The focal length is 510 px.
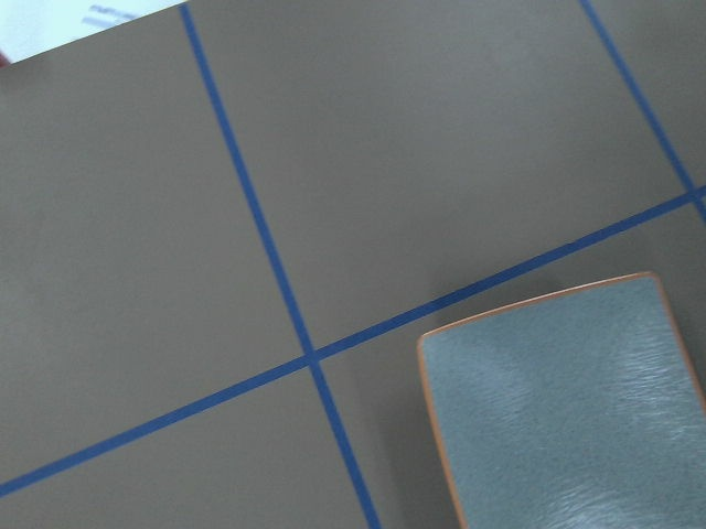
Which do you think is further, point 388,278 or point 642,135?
point 642,135

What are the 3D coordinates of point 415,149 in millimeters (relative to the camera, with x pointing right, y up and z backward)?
(62, 118, -514)

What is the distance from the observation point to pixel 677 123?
522mm

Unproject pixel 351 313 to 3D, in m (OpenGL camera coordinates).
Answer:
(-0.002, -0.044, -0.476)

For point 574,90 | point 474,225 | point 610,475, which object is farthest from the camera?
point 574,90

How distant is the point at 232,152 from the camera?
512 mm

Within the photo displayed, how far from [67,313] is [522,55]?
52.0 cm

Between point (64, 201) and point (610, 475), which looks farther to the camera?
point (64, 201)

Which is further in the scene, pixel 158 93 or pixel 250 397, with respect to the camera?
pixel 158 93

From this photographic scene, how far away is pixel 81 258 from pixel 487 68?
44.8 cm

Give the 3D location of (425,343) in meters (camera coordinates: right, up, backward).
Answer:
(0.056, -0.060, -0.401)

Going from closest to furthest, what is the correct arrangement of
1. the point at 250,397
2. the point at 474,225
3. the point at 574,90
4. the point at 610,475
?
the point at 610,475, the point at 250,397, the point at 474,225, the point at 574,90

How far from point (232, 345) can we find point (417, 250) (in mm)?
194

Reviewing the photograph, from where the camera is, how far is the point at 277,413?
1.493 ft

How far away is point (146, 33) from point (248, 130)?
0.524ft

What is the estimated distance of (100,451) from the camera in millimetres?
447

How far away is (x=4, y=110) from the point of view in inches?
20.49

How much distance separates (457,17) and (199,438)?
1.626 ft

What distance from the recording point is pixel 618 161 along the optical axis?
1.681 ft

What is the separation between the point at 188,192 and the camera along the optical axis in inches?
19.76

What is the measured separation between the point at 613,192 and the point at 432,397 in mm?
284

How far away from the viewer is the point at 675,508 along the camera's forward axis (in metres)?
0.381

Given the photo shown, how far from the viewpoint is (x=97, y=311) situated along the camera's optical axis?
18.70 inches
